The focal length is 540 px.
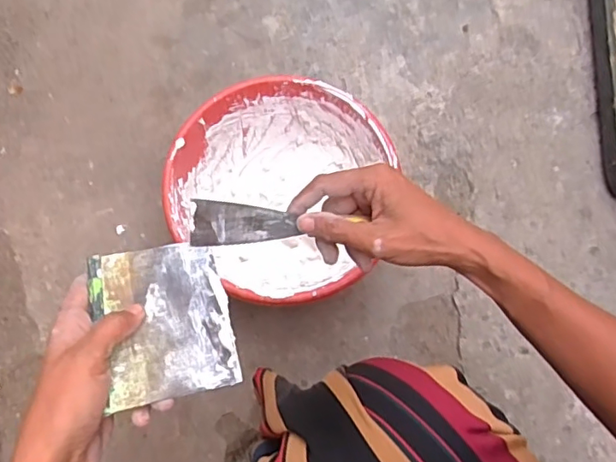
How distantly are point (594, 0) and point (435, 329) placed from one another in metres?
0.512

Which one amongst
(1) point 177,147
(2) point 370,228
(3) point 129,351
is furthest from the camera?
(1) point 177,147

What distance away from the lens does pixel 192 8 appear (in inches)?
29.60

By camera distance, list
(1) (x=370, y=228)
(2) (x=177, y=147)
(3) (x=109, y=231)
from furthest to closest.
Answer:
(3) (x=109, y=231) → (2) (x=177, y=147) → (1) (x=370, y=228)

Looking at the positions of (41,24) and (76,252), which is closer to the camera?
(76,252)

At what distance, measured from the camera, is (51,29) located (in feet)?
2.406

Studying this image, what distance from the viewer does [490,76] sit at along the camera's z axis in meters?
0.749

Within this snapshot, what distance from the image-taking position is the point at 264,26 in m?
0.751

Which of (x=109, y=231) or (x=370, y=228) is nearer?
(x=370, y=228)

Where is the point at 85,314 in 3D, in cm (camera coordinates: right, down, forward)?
(-14.6, 5.4, 35.2)

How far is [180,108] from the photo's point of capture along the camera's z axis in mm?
718

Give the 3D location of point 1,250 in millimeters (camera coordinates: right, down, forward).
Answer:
(-383, 24, 662)

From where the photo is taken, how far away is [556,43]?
2.521 feet

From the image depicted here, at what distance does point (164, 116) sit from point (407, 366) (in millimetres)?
519

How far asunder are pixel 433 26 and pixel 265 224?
502 mm

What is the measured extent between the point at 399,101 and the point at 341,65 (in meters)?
0.093

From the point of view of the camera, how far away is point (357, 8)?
0.763 m

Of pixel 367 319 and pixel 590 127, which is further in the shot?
pixel 590 127

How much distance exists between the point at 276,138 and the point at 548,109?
1.205 ft

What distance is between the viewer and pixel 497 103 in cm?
73.9

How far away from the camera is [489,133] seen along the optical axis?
2.392ft

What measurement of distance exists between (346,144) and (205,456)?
40.5 cm

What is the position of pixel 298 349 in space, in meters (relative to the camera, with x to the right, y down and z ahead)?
(-0.013, 0.141, 0.661)
